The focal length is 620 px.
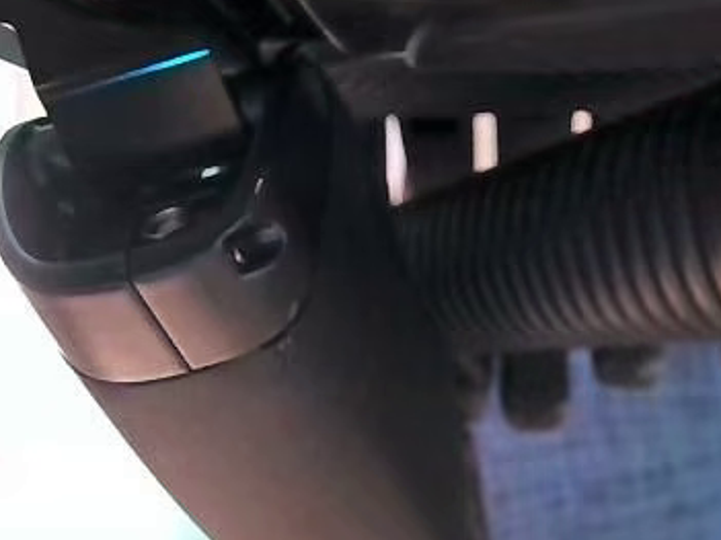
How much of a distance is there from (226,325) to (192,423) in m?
0.013

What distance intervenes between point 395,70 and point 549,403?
88 mm

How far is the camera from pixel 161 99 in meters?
0.056

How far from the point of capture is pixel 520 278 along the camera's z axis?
0.236 ft

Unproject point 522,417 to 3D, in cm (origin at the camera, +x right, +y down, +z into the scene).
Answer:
(3.7, 3.3, 13.4)

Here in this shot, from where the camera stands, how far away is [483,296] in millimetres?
75

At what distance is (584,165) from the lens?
6.9 cm

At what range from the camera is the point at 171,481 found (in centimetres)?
6.9

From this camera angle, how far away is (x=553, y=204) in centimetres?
6.9

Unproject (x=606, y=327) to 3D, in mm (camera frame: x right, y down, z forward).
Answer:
(29, 7, 69)

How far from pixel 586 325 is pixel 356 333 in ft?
0.093

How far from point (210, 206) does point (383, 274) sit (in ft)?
0.062

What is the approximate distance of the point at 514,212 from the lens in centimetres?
7.3

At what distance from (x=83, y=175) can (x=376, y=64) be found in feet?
0.102

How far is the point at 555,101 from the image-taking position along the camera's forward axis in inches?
3.21

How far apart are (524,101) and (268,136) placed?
1.57 inches

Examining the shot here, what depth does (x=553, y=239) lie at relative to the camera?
0.226ft

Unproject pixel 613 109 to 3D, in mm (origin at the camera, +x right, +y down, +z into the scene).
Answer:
(34, -22, 81)
